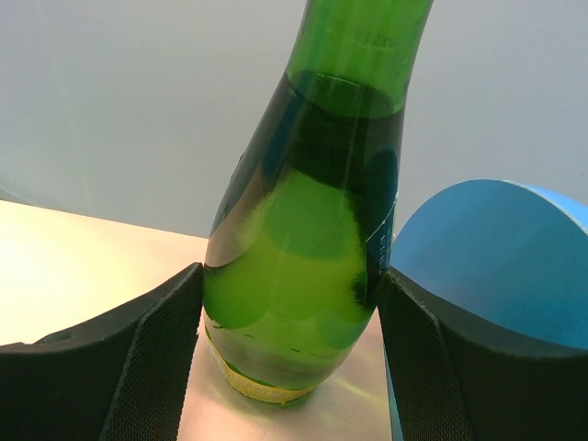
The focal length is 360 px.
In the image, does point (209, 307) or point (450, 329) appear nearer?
point (450, 329)

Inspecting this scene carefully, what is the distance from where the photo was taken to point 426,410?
93mm

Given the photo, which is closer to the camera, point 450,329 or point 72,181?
point 450,329

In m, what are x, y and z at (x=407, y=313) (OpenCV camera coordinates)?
(0.034, 0.027, 0.108)

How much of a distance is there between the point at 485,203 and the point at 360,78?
0.082 metres

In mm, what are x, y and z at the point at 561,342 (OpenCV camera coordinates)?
(73, 32, 97)

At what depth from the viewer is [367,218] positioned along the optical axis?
0.332 feet

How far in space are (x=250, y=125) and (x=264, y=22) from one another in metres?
0.118

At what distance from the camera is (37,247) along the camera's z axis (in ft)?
0.681

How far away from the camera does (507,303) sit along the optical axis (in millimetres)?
116

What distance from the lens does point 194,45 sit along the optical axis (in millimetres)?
404

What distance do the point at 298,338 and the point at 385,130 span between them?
0.073 m

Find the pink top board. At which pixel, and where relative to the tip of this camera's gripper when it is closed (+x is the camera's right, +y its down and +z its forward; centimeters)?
[73, 266], offset (-12.4, 0.5, 5.4)

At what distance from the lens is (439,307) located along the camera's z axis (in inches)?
3.77

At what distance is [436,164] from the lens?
452 mm

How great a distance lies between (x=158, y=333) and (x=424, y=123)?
16.02 inches

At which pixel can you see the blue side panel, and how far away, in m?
(496, 248), 0.124 m

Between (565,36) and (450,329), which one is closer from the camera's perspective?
(450,329)

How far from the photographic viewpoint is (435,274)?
0.522 ft
